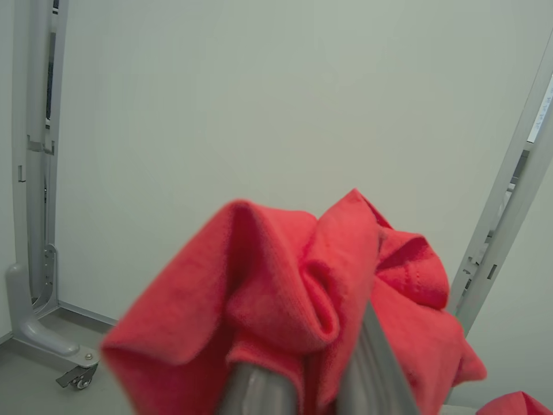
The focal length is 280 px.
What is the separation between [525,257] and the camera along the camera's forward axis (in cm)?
53.8

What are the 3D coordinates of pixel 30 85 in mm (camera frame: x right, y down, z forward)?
(-486, -241, 580)

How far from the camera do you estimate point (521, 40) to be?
0.461 meters

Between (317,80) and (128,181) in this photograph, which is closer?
(317,80)

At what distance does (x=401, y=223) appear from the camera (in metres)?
0.580

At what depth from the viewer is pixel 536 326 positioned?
21.98 inches

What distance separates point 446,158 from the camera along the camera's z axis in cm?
53.5

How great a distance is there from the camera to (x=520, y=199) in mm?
522

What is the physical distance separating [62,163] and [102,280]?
0.306m

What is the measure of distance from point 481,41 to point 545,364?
0.724 meters

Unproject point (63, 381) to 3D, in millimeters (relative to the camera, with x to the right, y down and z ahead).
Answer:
(-457, 375, 628)

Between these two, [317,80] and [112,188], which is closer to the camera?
[317,80]

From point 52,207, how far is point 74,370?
388 millimetres

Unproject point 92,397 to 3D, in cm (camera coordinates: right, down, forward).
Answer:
(-41.6, 42.9, 65.7)

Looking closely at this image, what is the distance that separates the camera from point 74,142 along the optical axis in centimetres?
69.3

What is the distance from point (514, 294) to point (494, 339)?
0.116m

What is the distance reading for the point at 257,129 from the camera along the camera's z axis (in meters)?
0.599

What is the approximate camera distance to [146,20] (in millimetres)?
590

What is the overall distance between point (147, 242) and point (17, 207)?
0.849 feet

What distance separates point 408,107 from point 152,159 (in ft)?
1.839
